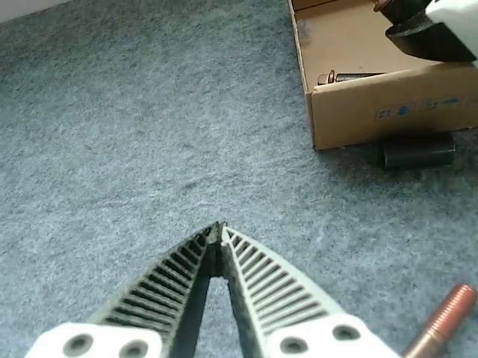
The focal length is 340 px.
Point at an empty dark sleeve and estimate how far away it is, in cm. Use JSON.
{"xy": [418, 153], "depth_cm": 17.6}
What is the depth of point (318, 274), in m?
0.173
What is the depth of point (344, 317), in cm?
8.0
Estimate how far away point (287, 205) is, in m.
0.196
